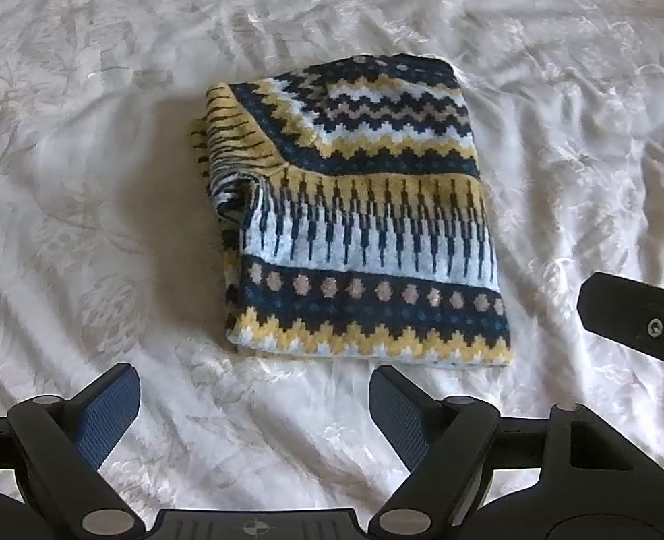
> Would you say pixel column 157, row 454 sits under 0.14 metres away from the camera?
no
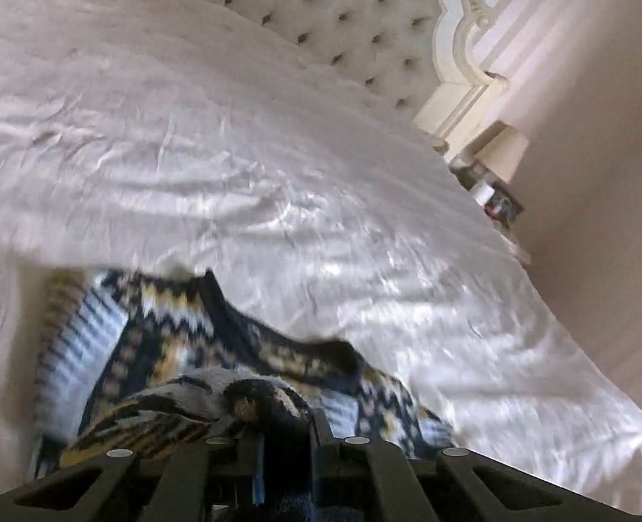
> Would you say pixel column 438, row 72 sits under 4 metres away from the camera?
yes
